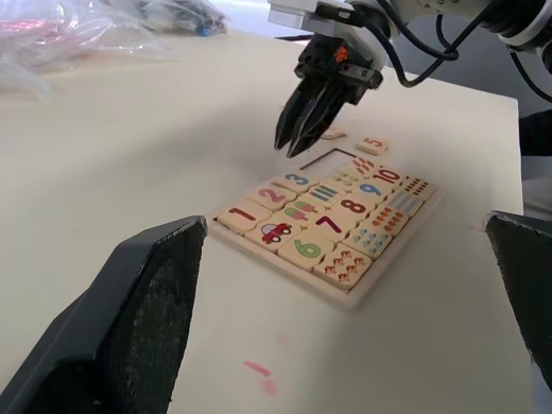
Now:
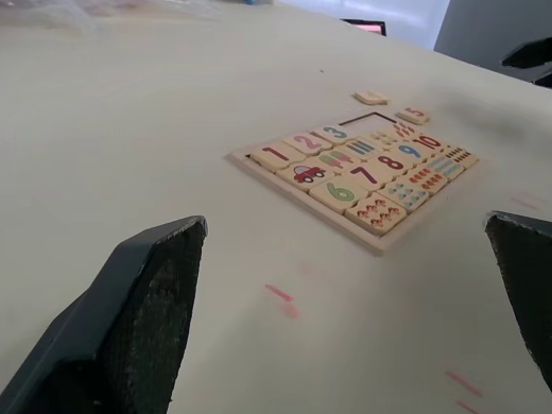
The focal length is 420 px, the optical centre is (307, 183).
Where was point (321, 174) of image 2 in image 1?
[287, 231]
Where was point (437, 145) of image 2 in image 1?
[397, 179]
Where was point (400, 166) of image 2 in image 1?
[362, 208]
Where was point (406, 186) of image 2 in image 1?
[369, 231]
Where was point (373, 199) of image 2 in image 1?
[338, 251]
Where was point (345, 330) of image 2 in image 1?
[322, 399]
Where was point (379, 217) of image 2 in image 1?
[346, 270]
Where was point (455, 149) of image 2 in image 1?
[414, 180]
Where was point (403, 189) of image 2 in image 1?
[367, 235]
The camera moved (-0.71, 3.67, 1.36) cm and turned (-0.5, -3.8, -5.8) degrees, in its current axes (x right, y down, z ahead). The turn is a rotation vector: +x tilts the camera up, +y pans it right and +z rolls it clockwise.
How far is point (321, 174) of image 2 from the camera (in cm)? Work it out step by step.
Match in image 1: (287, 231)
Lens distortion: small
With the camera's turn undone = (287, 231) rotated by (0.5, 3.8, 5.8) degrees = (310, 226)
Parallax in y = 226 - 174 = 52 px
Pixels from centre = 226 - 183 = 43 px
Depth = (focal length · move down - pixels from centre · move ahead) / parallax = (420 · 3.67 - 43 · 1.36) / 52 = (1541.4 - 58.48) / 52 = 1482.92 / 52 = 28.5 cm
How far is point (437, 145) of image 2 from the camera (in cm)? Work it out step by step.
Match in image 1: (397, 179)
Lens distortion: small
With the camera's turn undone = (397, 179) rotated by (0.5, 3.8, 5.8) degrees = (427, 186)
Parallax in y = 186 - 145 = 41 px
Pixels from centre = 186 - 183 = 3 px
Depth = (focal length · move down - pixels from centre · move ahead) / parallax = (420 · 3.67 - 3 · 1.36) / 41 = (1541.4 - 4.08) / 41 = 1537.32 / 41 = 37.5 cm
